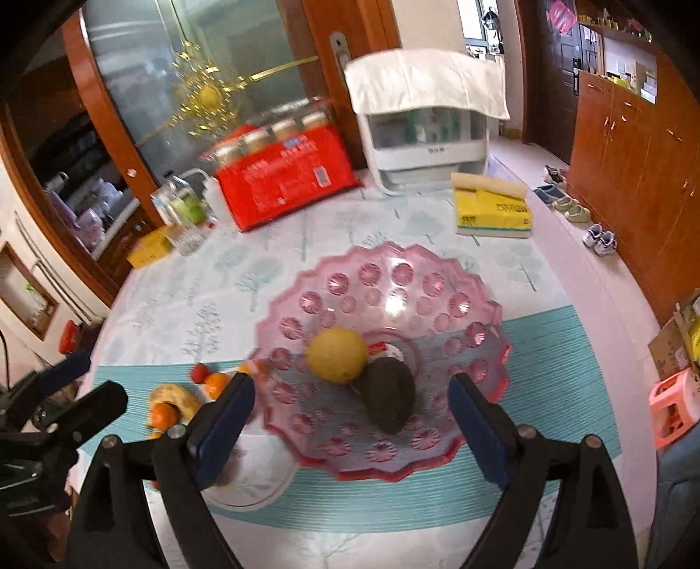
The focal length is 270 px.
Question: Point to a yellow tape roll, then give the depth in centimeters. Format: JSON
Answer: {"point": null, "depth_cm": null}

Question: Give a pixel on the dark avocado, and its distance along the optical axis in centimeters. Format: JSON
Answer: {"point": [390, 399], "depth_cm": 23.4}

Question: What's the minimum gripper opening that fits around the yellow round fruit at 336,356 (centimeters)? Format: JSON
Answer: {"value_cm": 6.2}

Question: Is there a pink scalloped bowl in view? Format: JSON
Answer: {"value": true}

